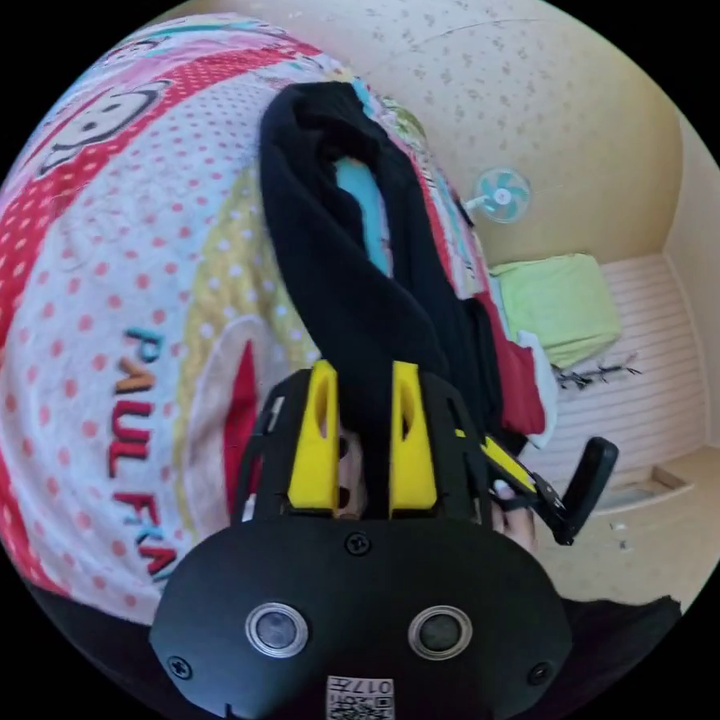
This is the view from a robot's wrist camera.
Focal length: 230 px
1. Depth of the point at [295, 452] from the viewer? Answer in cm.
I'd say 7.4 cm.
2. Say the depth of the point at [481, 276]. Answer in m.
It's about 0.954 m away.
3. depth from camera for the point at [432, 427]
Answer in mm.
Depth: 82 mm.
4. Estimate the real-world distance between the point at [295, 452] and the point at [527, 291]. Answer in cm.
It comes to 225.3 cm.
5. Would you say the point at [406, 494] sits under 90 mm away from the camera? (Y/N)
Y
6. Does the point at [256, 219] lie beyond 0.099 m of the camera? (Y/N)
Y
